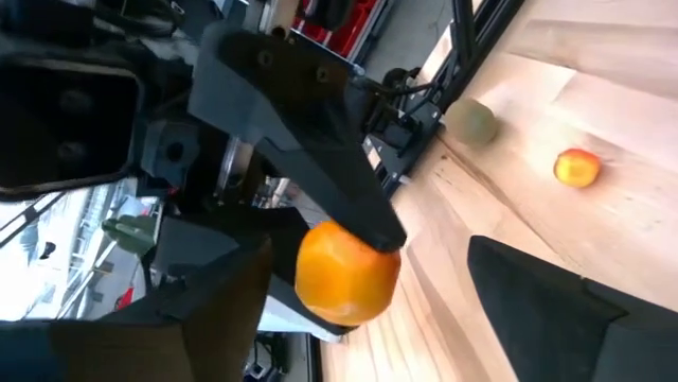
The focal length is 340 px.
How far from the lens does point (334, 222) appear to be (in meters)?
0.100

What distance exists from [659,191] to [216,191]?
282mm

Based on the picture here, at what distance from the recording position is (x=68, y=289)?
14.580ft

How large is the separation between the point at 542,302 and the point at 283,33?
0.117 meters

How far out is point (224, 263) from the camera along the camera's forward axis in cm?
8.3

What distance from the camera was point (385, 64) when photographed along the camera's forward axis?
3469 millimetres

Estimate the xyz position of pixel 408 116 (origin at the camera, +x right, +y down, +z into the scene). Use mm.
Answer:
(102, -120, 527)

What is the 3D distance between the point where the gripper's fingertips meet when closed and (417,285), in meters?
0.334

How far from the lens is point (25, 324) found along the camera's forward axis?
3.5 cm

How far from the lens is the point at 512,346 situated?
0.280 ft

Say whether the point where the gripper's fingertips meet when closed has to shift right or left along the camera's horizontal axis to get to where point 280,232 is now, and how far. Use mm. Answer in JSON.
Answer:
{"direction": "left", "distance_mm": 35}

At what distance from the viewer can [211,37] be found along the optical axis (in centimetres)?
10.3

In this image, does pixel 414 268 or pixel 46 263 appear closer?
pixel 414 268

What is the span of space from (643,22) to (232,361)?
395 mm

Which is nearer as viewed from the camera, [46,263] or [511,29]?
[511,29]

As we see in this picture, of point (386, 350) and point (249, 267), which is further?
point (386, 350)

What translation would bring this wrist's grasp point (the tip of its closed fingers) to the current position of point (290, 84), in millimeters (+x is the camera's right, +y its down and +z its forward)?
(-28, -58, 13)

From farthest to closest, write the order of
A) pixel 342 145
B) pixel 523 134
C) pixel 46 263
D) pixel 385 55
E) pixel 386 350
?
pixel 46 263, pixel 385 55, pixel 386 350, pixel 523 134, pixel 342 145

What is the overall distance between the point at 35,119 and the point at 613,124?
36.0 cm

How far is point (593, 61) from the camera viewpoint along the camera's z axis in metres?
0.317

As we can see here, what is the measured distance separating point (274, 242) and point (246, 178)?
0.038m

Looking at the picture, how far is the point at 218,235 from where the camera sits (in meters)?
0.127

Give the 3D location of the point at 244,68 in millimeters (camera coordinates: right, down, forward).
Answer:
(-31, -40, 108)

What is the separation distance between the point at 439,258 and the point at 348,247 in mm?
336

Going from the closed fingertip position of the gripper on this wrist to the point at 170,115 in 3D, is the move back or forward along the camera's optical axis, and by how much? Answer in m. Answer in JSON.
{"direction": "forward", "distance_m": 0.019}

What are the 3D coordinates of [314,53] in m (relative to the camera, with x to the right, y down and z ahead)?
(-0.010, -0.051, 0.124)

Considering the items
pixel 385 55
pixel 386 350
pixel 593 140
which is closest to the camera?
pixel 593 140
